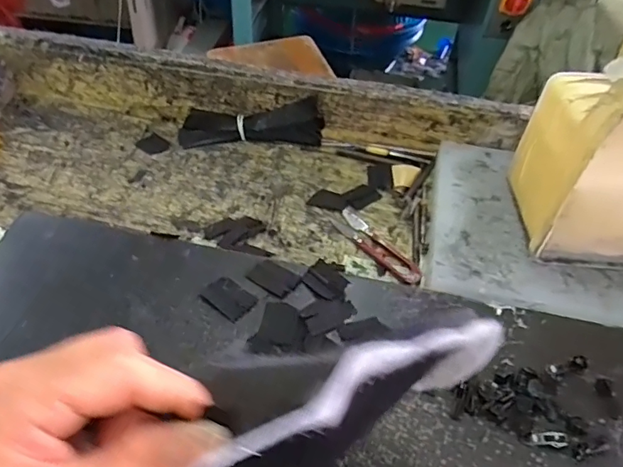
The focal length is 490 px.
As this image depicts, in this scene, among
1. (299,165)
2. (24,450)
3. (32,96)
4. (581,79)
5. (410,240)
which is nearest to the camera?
(24,450)

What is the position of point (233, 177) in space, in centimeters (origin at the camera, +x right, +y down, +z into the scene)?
(-8.8, -6.2, 54.4)

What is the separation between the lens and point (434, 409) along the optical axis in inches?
14.03

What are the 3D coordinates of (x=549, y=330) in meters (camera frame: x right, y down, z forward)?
(0.189, 0.077, 0.407)

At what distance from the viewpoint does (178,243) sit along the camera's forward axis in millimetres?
440

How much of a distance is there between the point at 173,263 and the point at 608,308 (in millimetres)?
368

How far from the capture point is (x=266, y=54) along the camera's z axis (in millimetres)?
1154

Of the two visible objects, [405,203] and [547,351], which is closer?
[547,351]

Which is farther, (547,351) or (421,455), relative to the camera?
(547,351)

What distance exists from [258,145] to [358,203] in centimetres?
14.5

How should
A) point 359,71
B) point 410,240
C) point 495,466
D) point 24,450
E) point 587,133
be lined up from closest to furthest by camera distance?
1. point 24,450
2. point 495,466
3. point 587,133
4. point 410,240
5. point 359,71

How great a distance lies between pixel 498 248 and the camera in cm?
45.7

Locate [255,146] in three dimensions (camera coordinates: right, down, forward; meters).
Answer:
(-0.067, -0.104, 0.582)

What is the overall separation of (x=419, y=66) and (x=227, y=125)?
1758 mm

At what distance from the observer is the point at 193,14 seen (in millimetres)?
2124

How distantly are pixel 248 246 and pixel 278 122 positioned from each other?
17.3 cm

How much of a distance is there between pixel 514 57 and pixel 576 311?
1.14m

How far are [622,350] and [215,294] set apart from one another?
32.1 cm

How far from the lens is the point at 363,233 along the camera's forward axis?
0.50 meters

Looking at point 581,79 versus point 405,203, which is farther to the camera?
point 405,203

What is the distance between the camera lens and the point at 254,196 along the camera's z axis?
52.5cm

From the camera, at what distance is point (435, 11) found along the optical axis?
1.65m

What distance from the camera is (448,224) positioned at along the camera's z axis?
18.62 inches
